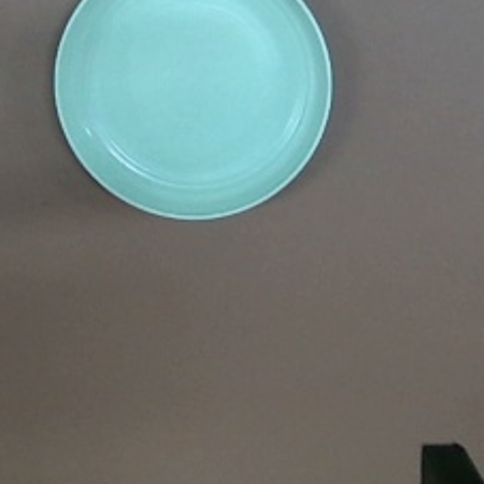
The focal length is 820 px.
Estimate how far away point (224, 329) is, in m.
0.663
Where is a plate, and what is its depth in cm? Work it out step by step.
Position in the image: (192, 79)
Edge pixels: (56, 83), (329, 83)
Apparent size = 329 − 56 = 273 px
Real size ≈ 19.5 cm
Depth = focal length × real size ÷ apparent size = 820 × 19.5 ÷ 273 = 58.6 cm
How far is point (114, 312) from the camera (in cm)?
65.8
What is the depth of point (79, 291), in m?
0.652
